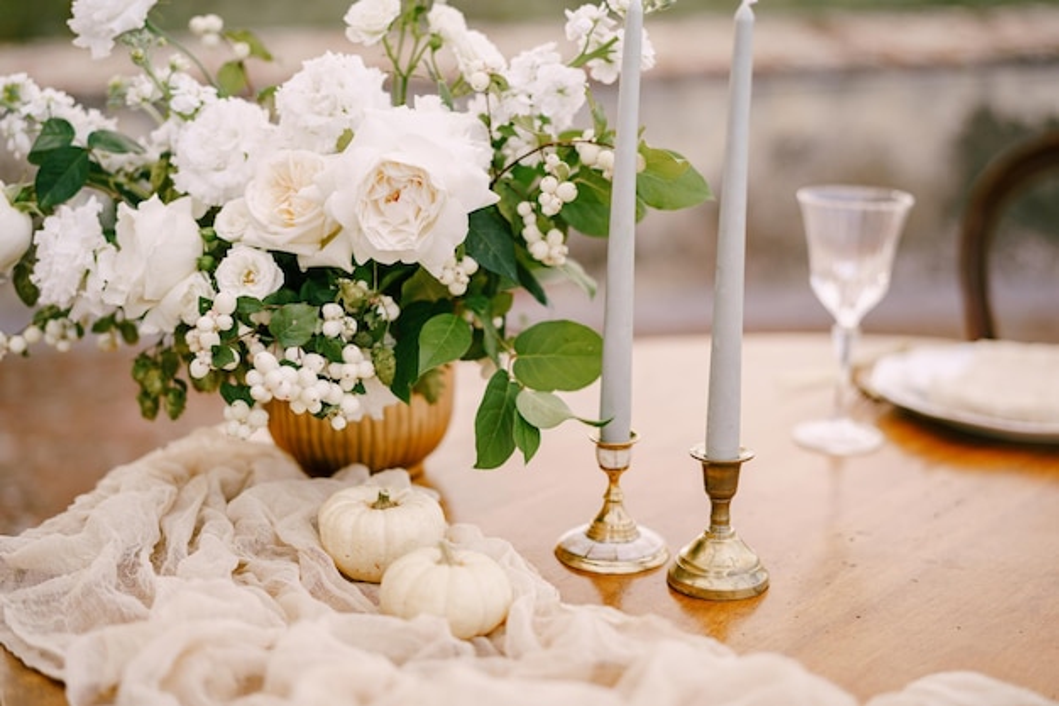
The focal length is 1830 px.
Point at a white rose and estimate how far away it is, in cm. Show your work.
Position in the image: (410, 185)
Edges: (352, 249), (474, 117)
Size in pixels = √((474 - 352)² + (249 - 117)²) = 180 px
Actual size ≈ 10.3 cm
Depth = focal length × actual size / size in pixels = 1830 × 10.3 / 180 = 104.7 cm
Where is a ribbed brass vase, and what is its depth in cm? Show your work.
Position in the image: (366, 435)
Edges: (278, 446), (447, 425)
Size in pixels = √((447 - 278)² + (446 - 425)²) = 170 px
Actual size ≈ 11.5 cm
Depth = focal length × actual size / size in pixels = 1830 × 11.5 / 170 = 123.8 cm
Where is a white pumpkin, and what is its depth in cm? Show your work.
Position in the image: (449, 588)
Edges: (383, 578), (511, 598)
Size in pixels = √((511 - 383)² + (598 - 578)²) = 130 px
Actual size ≈ 7.1 cm
Depth = focal length × actual size / size in pixels = 1830 × 7.1 / 130 = 99.9 cm
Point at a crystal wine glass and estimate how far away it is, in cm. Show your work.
Position in the image: (848, 290)
Edges: (838, 452), (855, 188)
Size in pixels = √((855 - 838)² + (452 - 188)²) = 265 px
Actual size ≈ 20.2 cm
Depth = focal length × actual size / size in pixels = 1830 × 20.2 / 265 = 139.5 cm
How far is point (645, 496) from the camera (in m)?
1.252
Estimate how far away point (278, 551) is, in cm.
110.5
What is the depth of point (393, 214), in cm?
105.0
